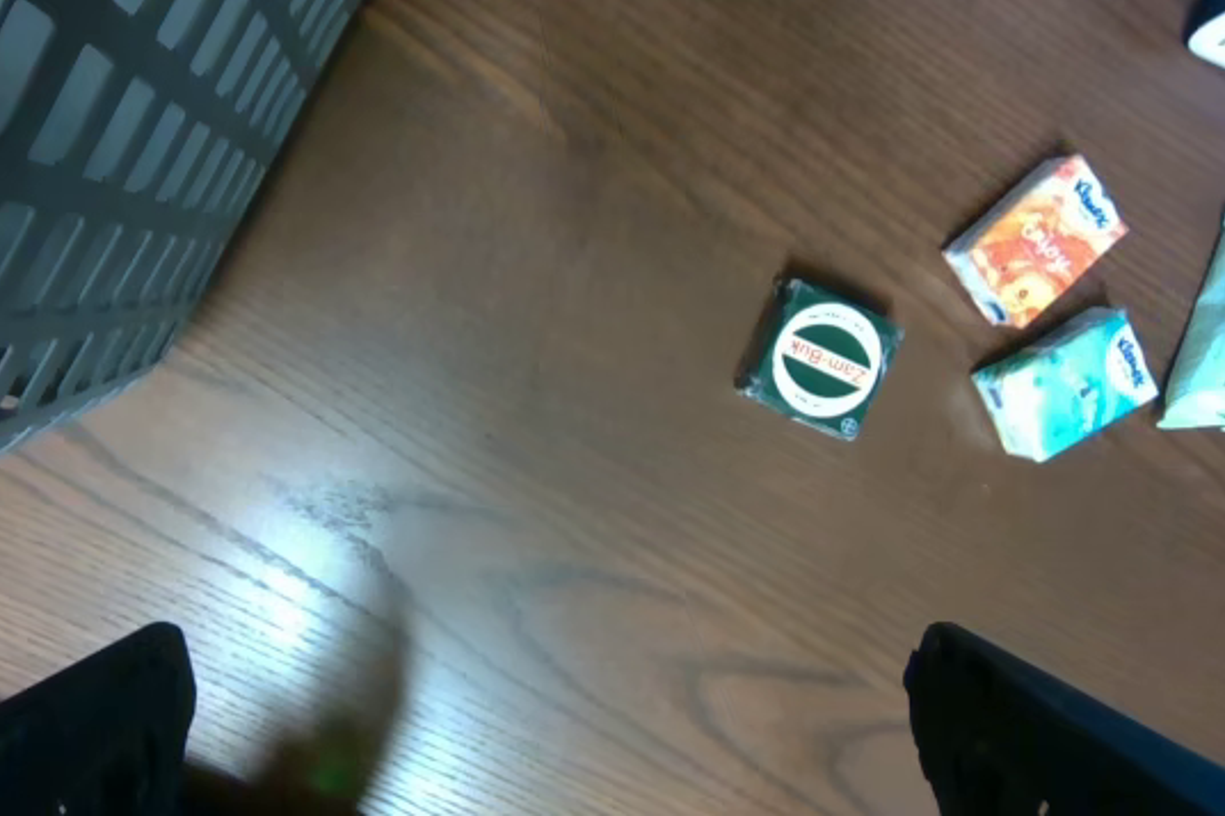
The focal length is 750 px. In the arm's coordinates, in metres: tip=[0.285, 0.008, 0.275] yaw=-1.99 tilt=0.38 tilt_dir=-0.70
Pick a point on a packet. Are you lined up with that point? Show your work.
Packet: pixel (1075, 382)
Spot straight below the gripper: (480, 421)
Offset right in the picture ≈ 0.294 m
Offset up in the picture ≈ 0.024 m
Picture right, in the arm's axes = (cos(yaw), sin(yaw)) = (cos(-1.99), sin(-1.99)) = (-0.407, -0.913)
Picture up, in the arm's axes = (-sin(yaw), cos(yaw)) = (0.913, -0.407)
Move = offset right · picture right + offset up · picture up = 0.294 · (-0.407, -0.913) + 0.024 · (0.913, -0.407) = (-0.098, -0.278) m
Target = tip + move = (0.285, 0.008) + (-0.098, -0.278) = (0.187, -0.270) m
Distance to move = √((-0.098)² + (-0.278)²) = 0.295 m
Lined up (within 0.02 m)? 0.295 ≥ 0.02, so no
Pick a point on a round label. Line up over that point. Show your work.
Round label: pixel (826, 350)
Spot straight below the gripper: (480, 421)
Offset right in the picture ≈ 0.167 m
Offset up in the picture ≈ 0.038 m
Picture right, in the arm's axes = (cos(yaw), sin(yaw)) = (cos(-1.99), sin(-1.99)) = (-0.407, -0.913)
Picture up, in the arm's axes = (-sin(yaw), cos(yaw)) = (0.913, -0.407)
Move = offset right · picture right + offset up · picture up = 0.167 · (-0.407, -0.913) + 0.038 · (0.913, -0.407) = (-0.033, -0.168) m
Target = tip + move = (0.285, 0.008) + (-0.033, -0.168) = (0.252, -0.160) m
Distance to move = √((-0.033)² + (-0.168)²) = 0.171 m
Lined up already (within 0.02 m)? 0.171 ≥ 0.02, so no
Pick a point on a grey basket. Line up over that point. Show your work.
Grey basket: pixel (99, 108)
Spot straight below the gripper: (480, 421)
Offset right in the picture ≈ -0.092 m
Offset up in the picture ≈ 0.095 m
Picture right, in the arm's axes = (cos(yaw), sin(yaw)) = (cos(-1.99), sin(-1.99)) = (-0.407, -0.913)
Picture up, in the arm's axes = (-sin(yaw), cos(yaw)) = (0.913, -0.407)
Move = offset right · picture right + offset up · picture up = -0.092 · (-0.407, -0.913) + 0.095 · (0.913, -0.407) = (0.124, 0.045) m
Target = tip + move = (0.285, 0.008) + (0.124, 0.045) = (0.409, 0.053) m
Distance to move = √(0.124² + 0.045²) = 0.132 m
Lined up already (within 0.02 m)? 0.132 ≥ 0.02, so no
